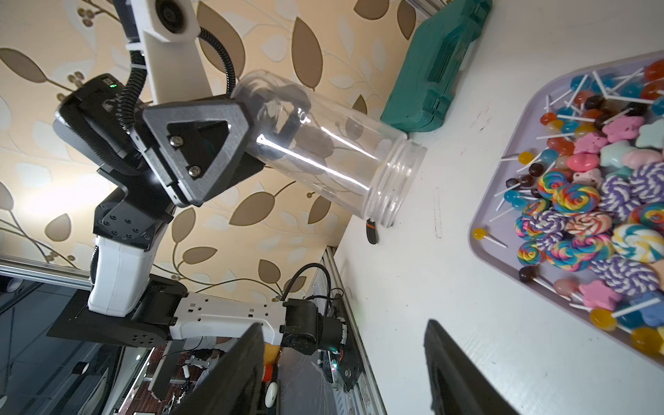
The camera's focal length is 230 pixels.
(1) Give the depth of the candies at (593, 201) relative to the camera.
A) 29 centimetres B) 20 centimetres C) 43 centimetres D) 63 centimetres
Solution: B) 20 centimetres
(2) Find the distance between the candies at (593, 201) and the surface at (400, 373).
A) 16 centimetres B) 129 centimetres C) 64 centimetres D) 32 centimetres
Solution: D) 32 centimetres
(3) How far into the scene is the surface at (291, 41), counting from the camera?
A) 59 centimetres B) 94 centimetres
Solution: A) 59 centimetres
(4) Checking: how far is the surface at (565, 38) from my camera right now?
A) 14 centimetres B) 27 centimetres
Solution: B) 27 centimetres
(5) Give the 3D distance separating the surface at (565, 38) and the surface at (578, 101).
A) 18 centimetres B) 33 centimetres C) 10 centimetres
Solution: C) 10 centimetres
